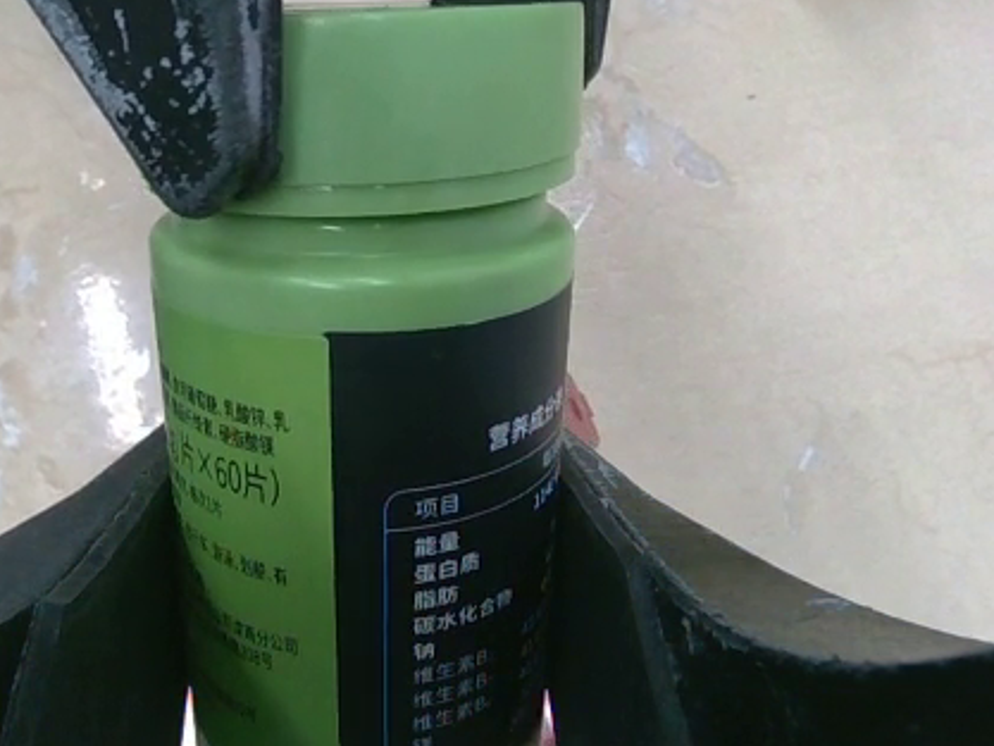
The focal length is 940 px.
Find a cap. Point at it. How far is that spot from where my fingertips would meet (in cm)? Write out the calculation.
Where the fingertips would meet: at (369, 439), depth ≈ 14.9 cm
Cap: at (415, 108), depth ≈ 8.7 cm
Forward = object depth - fingertip depth = 8.7 - 14.9 = -6.2 cm
Right of the fingertips ≈ 0.5 cm
Down from the fingertips ≈ -3.8 cm
Total distance = √(forward² + right² + down²) = √((-6.2)² + 0.5² + (-3.8)²) = 7.3 cm
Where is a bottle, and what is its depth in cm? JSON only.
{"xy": [363, 322], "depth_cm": 9.1}
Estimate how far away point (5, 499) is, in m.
0.330
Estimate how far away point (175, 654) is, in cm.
11.9
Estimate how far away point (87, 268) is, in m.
0.354
